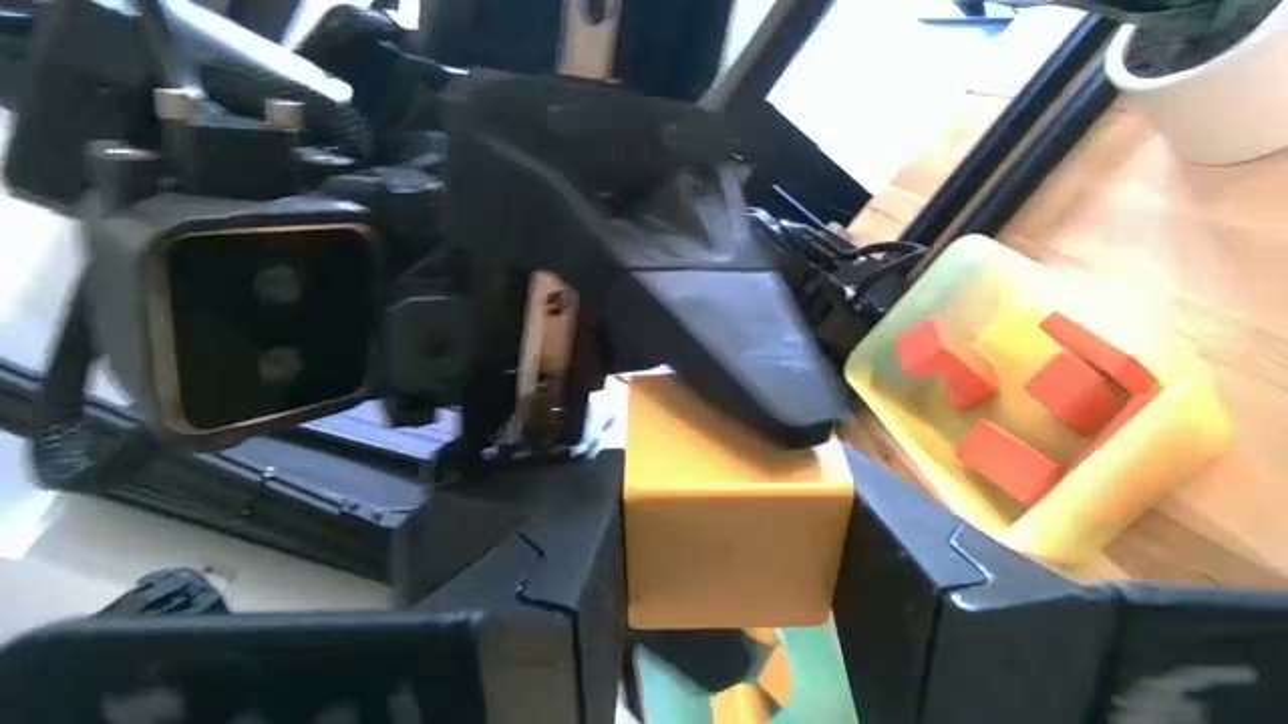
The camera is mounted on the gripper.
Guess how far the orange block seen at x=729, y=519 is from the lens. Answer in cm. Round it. Roughly 9 centimeters
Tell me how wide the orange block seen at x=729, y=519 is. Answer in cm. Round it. Roughly 3 centimeters
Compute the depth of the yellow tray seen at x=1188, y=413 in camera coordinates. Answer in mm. Roughly 292 millimeters
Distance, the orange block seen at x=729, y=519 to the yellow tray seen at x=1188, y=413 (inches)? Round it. Roughly 12 inches
